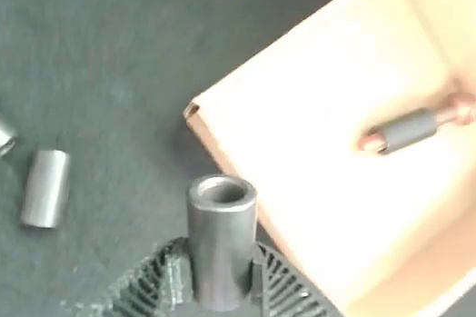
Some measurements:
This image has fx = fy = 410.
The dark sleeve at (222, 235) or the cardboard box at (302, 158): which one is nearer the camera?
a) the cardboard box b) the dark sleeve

b

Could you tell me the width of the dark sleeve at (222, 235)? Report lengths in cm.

1.9 cm.

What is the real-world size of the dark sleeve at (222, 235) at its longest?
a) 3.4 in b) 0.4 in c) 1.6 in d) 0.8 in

c

